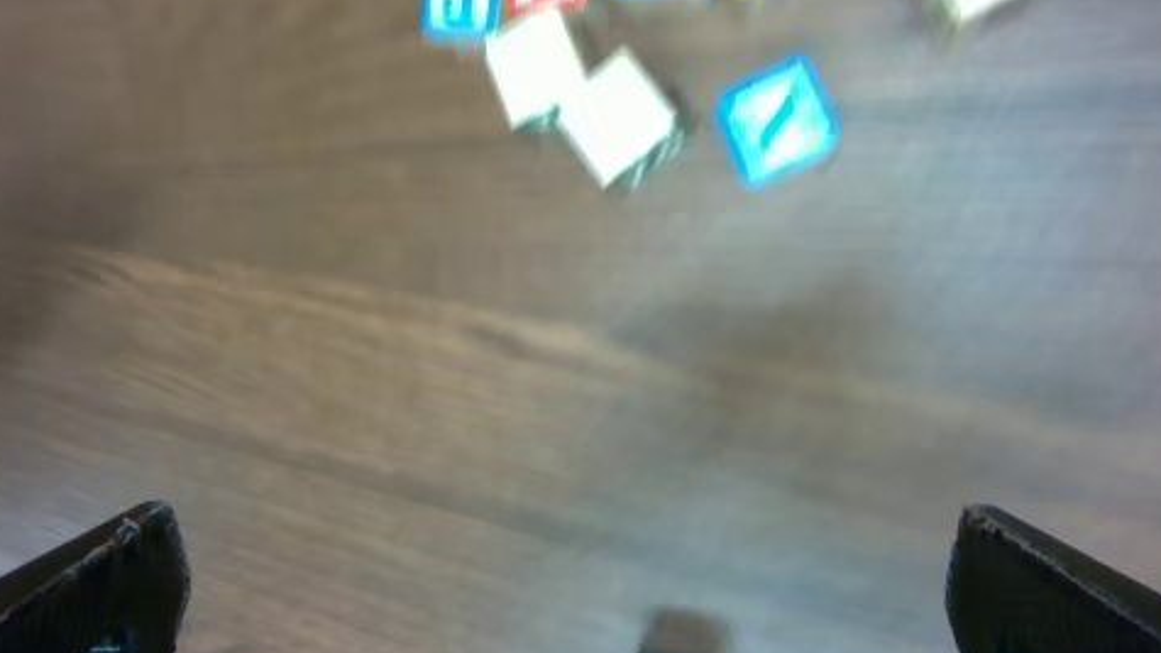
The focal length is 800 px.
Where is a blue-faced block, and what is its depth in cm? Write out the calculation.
Position in the image: (773, 111)
Opposite edges: (729, 143), (827, 100)
Apparent span = √((827 - 729)² + (143 - 100)²) = 107 px
Actual span ≈ 3.2 cm
Distance from the camera = focal length × actual span / apparent span = 800 × 3.2 / 107 = 23.9 cm
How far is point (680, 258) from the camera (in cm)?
28.4
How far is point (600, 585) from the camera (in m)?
0.292
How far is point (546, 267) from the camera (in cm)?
30.1
